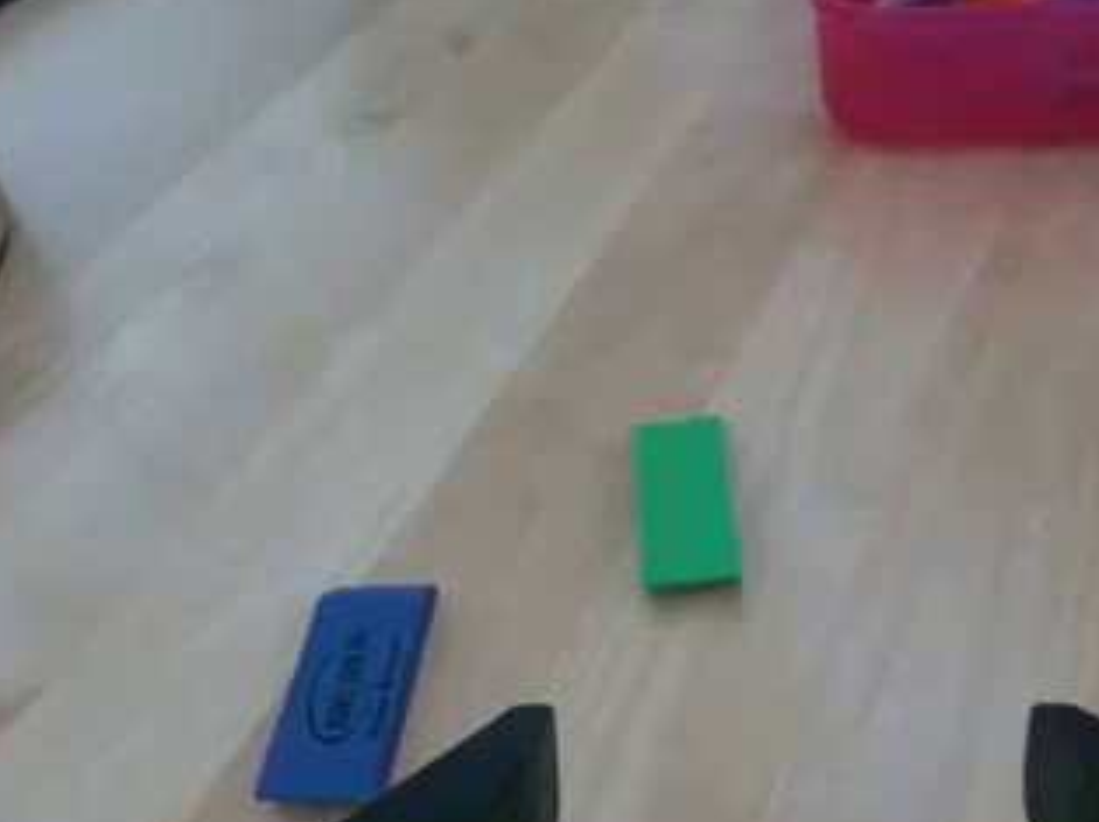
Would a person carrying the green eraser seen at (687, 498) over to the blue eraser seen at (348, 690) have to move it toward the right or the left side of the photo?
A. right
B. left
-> B.
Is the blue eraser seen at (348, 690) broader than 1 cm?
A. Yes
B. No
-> A.
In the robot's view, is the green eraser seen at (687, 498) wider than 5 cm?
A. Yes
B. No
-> B.
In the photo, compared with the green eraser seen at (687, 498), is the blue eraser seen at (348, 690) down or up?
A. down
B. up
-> A.
